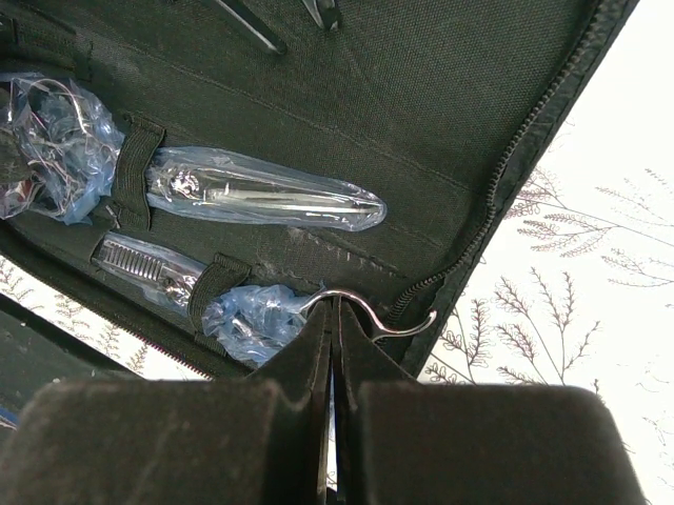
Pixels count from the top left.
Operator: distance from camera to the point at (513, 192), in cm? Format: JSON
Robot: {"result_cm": 13.0}
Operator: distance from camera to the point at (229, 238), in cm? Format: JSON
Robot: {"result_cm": 15.7}
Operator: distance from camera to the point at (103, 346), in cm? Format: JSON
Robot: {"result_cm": 19.8}
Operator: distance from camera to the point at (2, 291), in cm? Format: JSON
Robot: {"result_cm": 20.7}
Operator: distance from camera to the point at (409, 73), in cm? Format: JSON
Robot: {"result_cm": 12.6}
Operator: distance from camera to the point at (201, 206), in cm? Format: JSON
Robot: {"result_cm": 15.4}
